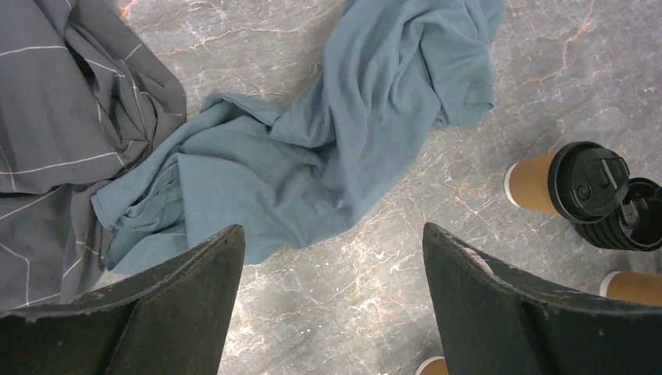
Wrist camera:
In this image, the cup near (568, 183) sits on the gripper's right.
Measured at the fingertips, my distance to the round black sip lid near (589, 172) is 33.0 cm.
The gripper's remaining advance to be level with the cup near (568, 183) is 13.9 cm.
